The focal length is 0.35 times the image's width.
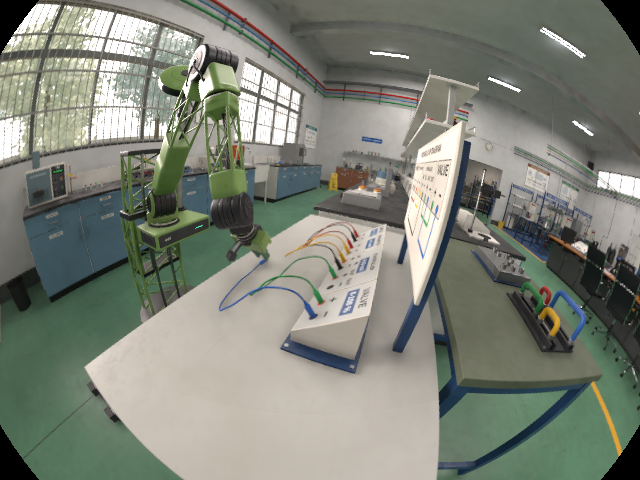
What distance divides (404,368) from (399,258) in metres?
0.524

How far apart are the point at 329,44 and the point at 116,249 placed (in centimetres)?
755.3

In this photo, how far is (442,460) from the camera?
1.956 feet

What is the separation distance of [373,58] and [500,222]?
24.610 ft

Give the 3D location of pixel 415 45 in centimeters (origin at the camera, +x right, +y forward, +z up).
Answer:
(267.8, 413.9, 545.5)

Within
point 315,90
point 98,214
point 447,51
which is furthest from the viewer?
point 315,90

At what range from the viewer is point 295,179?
5546 millimetres

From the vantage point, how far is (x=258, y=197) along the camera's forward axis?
4.983m

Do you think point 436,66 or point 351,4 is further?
point 436,66

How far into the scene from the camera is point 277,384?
33.4 cm

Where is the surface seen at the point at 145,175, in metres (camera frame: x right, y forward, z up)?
(-1.964, 1.895, 0.726)

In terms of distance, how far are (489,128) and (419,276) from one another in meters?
9.325

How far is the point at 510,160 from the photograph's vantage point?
19.549ft

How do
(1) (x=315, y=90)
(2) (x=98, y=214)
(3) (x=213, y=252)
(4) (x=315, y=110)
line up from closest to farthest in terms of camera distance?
(2) (x=98, y=214), (3) (x=213, y=252), (1) (x=315, y=90), (4) (x=315, y=110)

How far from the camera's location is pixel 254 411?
274 mm

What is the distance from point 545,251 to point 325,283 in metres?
7.603

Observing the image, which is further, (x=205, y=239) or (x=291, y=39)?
(x=291, y=39)

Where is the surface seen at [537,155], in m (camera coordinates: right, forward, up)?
(8.676, 5.369, 3.371)

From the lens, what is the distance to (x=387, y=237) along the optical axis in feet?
3.794

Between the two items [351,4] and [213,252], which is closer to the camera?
[213,252]

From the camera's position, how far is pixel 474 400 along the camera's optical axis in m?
0.920

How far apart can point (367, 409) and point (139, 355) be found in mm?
449

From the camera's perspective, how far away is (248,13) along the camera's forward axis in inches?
104.94
